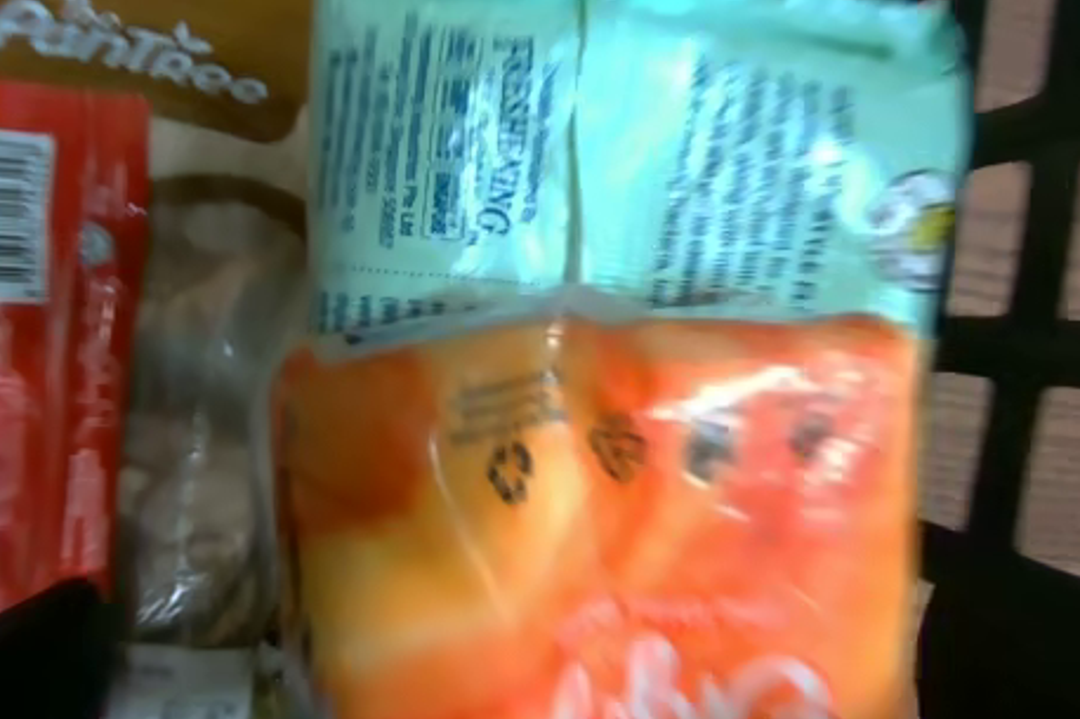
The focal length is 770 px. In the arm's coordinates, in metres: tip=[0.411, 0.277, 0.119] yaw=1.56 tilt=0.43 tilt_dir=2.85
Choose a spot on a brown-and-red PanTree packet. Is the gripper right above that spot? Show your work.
Brown-and-red PanTree packet: pixel (57, 279)
Where the gripper would land: (497, 622)
Offset right in the picture ≈ -0.077 m
Offset up in the picture ≈ 0.045 m
Picture right, in the arm's axes = (cos(yaw), sin(yaw)) = (cos(1.56), sin(1.56)) = (0.011, 1.000)
Picture up, in the arm's axes = (-sin(yaw), cos(yaw)) = (-1.000, 0.011)
Move = offset right × picture right + offset up × picture up = -0.077 × (0.011, 1.000) + 0.045 × (-1.000, 0.011) = (-0.046, -0.077) m
Target = tip + move = (0.411, 0.277) + (-0.046, -0.077) = (0.365, 0.200) m
Distance to move = √((-0.046)² + (-0.077)²) = 0.090 m
Lined up (within 0.02 m)? 0.090 ≥ 0.02, so no
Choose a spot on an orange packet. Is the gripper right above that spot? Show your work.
Orange packet: pixel (621, 541)
Where the gripper would land: (497, 622)
Offset right in the picture ≈ 0.007 m
Offset up in the picture ≈ 0.019 m
Picture right, in the arm's axes = (cos(yaw), sin(yaw)) = (cos(1.56), sin(1.56)) = (0.011, 1.000)
Picture up, in the arm's axes = (-sin(yaw), cos(yaw)) = (-1.000, 0.011)
Move = offset right × picture right + offset up × picture up = 0.007 × (0.011, 1.000) + 0.019 × (-1.000, 0.011) = (-0.019, 0.007) m
Target = tip + move = (0.411, 0.277) + (-0.019, 0.007) = (0.392, 0.284) m
Distance to move = √((-0.019)² + 0.007²) = 0.02025 m
Lined up (within 0.02 m)? 0.02025 ≥ 0.02, so no
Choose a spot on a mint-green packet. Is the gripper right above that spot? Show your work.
Mint-green packet: pixel (644, 140)
Where the gripper would land: (497, 622)
Offset right in the picture ≈ 0.012 m
Offset up in the picture ≈ 0.056 m
Picture right, in the arm's axes = (cos(yaw), sin(yaw)) = (cos(1.56), sin(1.56)) = (0.011, 1.000)
Picture up, in the arm's axes = (-sin(yaw), cos(yaw)) = (-1.000, 0.011)
Move = offset right × picture right + offset up × picture up = 0.012 × (0.011, 1.000) + 0.056 × (-1.000, 0.011) = (-0.056, 0.013) m
Target = tip + move = (0.411, 0.277) + (-0.056, 0.013) = (0.355, 0.290) m
Distance to move = √((-0.056)² + 0.013²) = 0.057 m
Lined up (within 0.02 m)? 0.057 ≥ 0.02, so no
